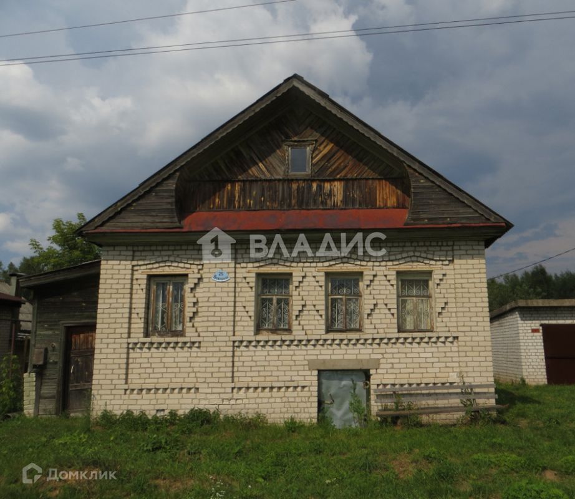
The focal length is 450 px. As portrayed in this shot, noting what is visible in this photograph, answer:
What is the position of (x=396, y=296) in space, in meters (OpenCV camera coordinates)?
(2.22, 0.95, 9.15)

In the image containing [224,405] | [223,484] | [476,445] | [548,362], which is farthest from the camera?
[548,362]

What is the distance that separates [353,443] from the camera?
729 cm

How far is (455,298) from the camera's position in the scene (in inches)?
355

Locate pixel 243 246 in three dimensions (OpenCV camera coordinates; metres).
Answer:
(-0.91, -0.07, 9.34)

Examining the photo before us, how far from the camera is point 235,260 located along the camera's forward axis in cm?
931

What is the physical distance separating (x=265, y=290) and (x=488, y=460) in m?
4.92

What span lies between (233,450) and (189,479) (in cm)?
105

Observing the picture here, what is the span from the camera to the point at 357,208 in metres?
9.75

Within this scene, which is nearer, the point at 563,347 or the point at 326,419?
the point at 326,419

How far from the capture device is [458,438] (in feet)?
24.0

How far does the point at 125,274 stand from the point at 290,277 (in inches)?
134

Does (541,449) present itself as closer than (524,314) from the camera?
Yes

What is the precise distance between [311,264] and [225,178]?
281cm

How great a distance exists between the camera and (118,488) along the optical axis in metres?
5.82

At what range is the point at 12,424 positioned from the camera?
9.34m

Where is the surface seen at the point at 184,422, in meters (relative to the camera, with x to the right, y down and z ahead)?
(-1.91, 3.23, 8.43)

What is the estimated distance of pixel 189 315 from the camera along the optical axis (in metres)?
9.20

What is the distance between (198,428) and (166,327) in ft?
7.02

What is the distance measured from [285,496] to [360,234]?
518 centimetres

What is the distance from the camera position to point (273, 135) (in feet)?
33.6

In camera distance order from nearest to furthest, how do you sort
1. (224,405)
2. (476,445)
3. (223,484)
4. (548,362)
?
(223,484) → (476,445) → (224,405) → (548,362)

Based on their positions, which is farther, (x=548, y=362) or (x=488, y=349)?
(x=548, y=362)
